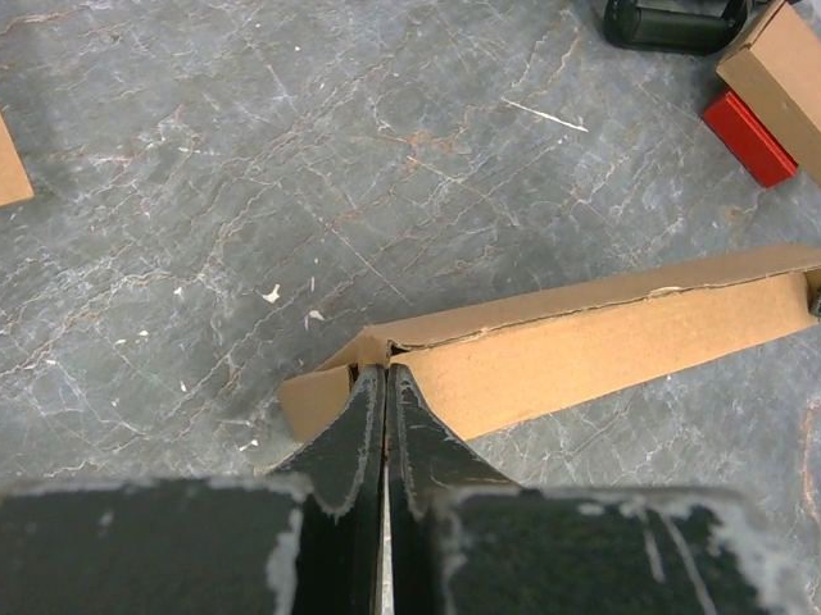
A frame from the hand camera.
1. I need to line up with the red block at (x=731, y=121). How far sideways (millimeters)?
263 millimeters right.
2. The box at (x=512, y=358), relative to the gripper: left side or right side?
Right.
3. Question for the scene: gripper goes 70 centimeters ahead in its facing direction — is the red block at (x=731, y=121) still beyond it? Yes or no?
No.
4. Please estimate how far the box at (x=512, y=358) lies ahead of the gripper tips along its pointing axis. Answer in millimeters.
19 millimeters.
